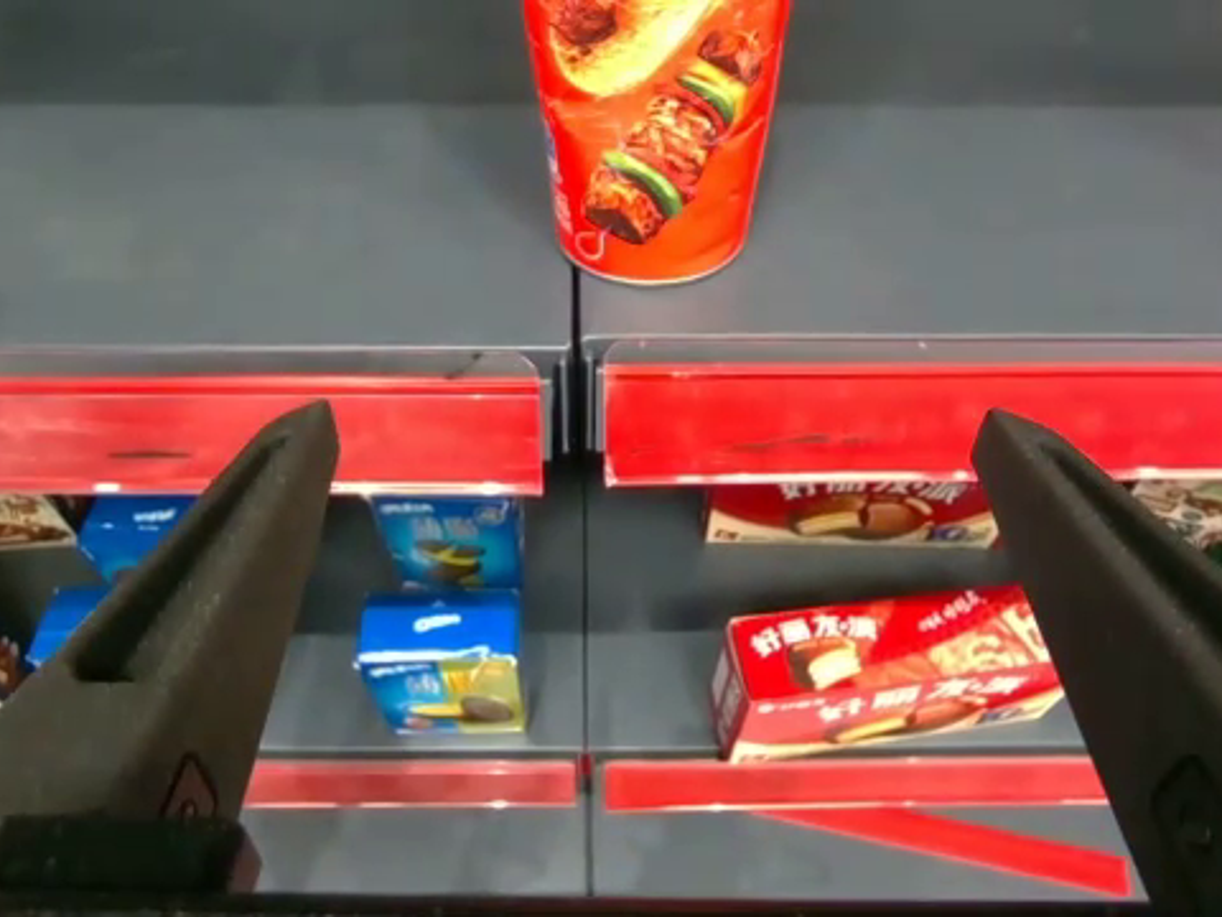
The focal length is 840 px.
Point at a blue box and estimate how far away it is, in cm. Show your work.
Position in the image: (439, 640)
Endpoints: (357, 665), (517, 661)
Span in pixels = √((517 − 357)² + (665 − 661)²) = 160 px
True span ≈ 8.8 cm
Depth = focal length × true span / span in pixels = 840 × 8.8 / 160 = 46.2 cm
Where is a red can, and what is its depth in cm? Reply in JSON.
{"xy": [660, 67], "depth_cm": 21.2}
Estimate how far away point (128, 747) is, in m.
0.069
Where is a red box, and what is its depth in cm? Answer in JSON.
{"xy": [864, 673], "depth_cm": 46.7}
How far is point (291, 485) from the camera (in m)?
0.105
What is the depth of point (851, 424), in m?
0.252
